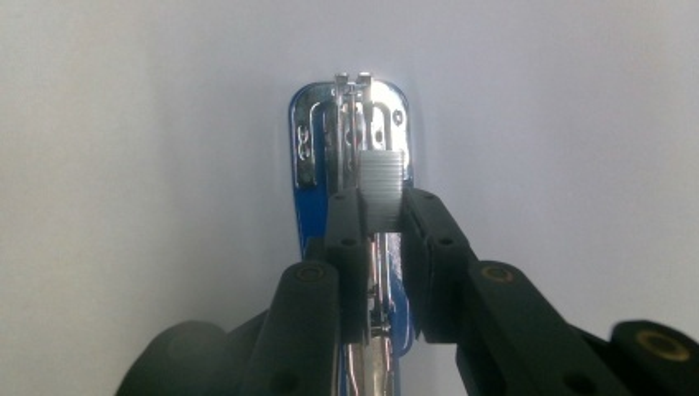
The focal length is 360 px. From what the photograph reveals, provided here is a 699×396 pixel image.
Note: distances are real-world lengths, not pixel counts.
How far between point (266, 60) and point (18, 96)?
11.8 cm

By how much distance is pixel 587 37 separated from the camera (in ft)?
0.59

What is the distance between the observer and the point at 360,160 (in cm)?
10.4

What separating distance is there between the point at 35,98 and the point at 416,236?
19.4 cm

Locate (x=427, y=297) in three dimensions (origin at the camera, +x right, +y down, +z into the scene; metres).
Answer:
(0.017, 0.021, 0.076)

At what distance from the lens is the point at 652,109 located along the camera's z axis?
182mm

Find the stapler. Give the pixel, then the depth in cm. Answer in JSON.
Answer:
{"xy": [350, 131], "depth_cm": 14.6}

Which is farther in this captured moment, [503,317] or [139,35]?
[139,35]

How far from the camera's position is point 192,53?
17.2 centimetres

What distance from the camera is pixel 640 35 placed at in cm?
18.1

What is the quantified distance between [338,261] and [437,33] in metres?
0.15

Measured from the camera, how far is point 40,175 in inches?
6.70

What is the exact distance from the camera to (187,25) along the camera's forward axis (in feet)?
0.56

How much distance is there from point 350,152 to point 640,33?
0.17m

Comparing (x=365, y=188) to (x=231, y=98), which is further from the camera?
(x=231, y=98)

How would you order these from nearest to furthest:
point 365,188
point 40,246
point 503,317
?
point 503,317 → point 365,188 → point 40,246

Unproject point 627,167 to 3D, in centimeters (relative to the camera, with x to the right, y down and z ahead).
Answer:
(14.3, -1.5, 18.2)

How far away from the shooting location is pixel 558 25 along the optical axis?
7.07 inches
